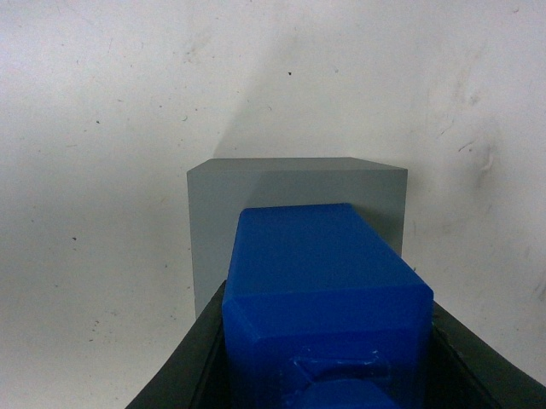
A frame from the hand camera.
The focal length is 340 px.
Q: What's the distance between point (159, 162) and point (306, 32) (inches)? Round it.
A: 4 in
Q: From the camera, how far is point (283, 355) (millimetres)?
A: 67 mm
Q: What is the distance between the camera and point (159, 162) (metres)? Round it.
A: 0.20 m
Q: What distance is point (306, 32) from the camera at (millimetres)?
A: 193 mm
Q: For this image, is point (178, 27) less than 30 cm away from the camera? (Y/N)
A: Y
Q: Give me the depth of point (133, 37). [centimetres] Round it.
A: 19 cm
